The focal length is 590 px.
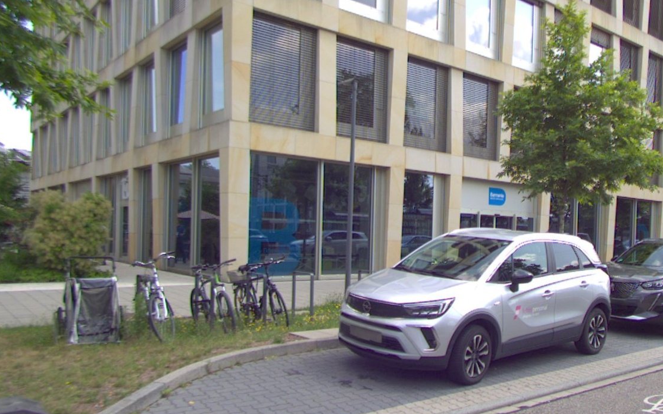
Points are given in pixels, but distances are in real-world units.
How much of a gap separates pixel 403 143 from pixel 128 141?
10.6 meters

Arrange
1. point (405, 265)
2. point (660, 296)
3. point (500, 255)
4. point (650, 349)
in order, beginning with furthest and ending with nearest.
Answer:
point (660, 296)
point (650, 349)
point (405, 265)
point (500, 255)

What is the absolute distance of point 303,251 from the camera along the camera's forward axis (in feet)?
82.2

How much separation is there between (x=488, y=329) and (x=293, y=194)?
60.1 feet

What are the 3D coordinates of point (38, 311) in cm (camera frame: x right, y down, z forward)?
(-500, 176, 1075)

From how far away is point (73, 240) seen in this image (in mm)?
16035

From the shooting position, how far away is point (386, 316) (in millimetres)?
6077

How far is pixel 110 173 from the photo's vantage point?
26.1 m

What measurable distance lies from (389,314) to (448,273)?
0.94m

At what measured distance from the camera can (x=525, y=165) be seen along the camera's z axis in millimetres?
15651

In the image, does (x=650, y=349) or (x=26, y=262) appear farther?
(x=26, y=262)

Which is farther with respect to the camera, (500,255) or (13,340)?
(13,340)

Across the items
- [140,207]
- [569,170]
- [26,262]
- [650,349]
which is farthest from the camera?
[140,207]

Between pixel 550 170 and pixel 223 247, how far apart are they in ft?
28.7

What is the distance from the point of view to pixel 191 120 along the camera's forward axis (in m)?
18.5

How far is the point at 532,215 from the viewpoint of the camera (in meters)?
23.9

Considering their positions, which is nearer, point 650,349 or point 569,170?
point 650,349

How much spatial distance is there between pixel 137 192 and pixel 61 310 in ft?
50.0

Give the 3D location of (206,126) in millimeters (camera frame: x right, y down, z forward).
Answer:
(-3444, -2140, 17253)

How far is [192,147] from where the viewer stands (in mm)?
18165

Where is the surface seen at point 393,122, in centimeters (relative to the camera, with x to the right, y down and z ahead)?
(207, -264, 1941)

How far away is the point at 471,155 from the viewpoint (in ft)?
71.1

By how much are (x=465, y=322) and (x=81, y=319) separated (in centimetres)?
534
